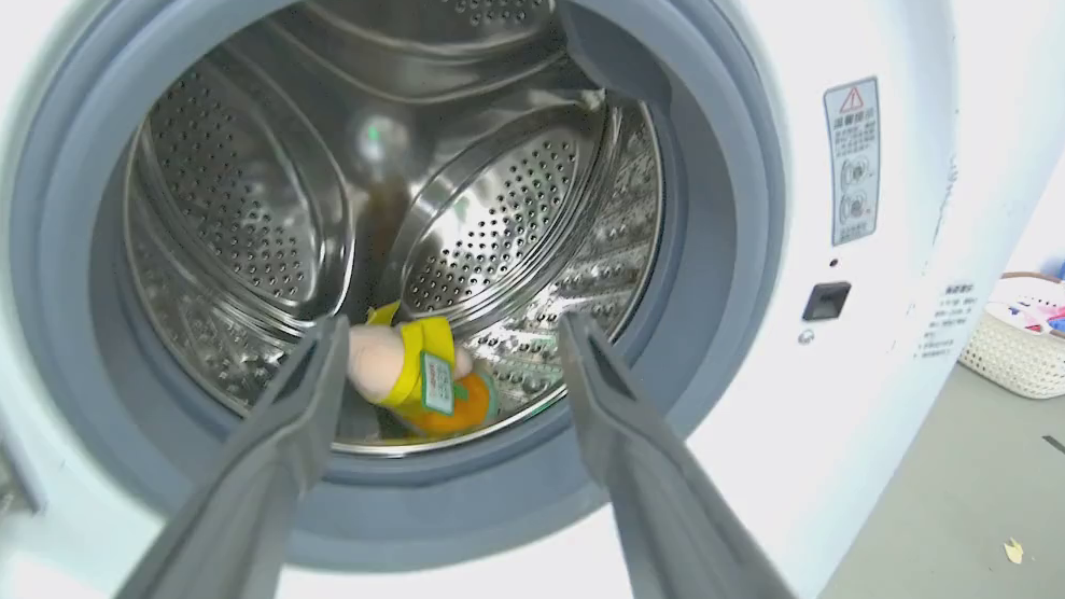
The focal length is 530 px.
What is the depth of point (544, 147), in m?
0.60
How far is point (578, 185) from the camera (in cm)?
63.5
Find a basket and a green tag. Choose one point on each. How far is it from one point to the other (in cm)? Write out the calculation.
Basket: pixel (1044, 364), depth ≈ 88.9 cm
Green tag: pixel (435, 367), depth ≈ 44.7 cm
Gap across the image ≈ 108.1 cm
Depth gap = 88.9 - 44.7 = 44.2 cm
Total distance = √(gap across the image² + depth gap²) = √(108.1² + 44.2²) = 116.8 cm
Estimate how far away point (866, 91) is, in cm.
22.1
